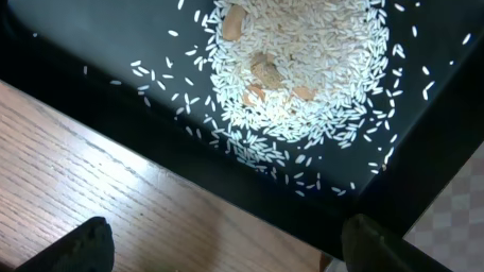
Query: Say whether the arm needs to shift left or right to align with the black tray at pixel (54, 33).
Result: Left, no doubt.
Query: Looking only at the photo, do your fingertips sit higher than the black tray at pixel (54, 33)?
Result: No.
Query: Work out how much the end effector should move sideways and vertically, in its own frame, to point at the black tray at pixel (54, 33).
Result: The gripper should go 98 mm left and 26 mm up.
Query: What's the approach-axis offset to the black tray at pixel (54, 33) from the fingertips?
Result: That'd be 127 mm.
